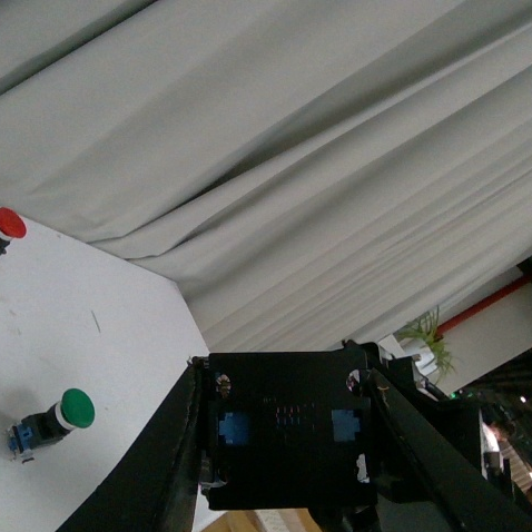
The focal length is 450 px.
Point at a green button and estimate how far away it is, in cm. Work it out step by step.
Location: (77, 406)
Edges: (77, 388), (77, 426)
Size in pixels = 426 - 388 = 38 px
Actual size ≈ 3.5 cm
Distance = focal length × actual size / size in pixels = 450 × 3.5 / 38 = 41.4 cm
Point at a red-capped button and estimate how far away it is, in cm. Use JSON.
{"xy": [8, 222], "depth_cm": 46.8}
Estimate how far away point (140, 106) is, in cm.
53.4
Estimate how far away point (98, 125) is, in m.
0.527
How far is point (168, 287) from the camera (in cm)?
103.3
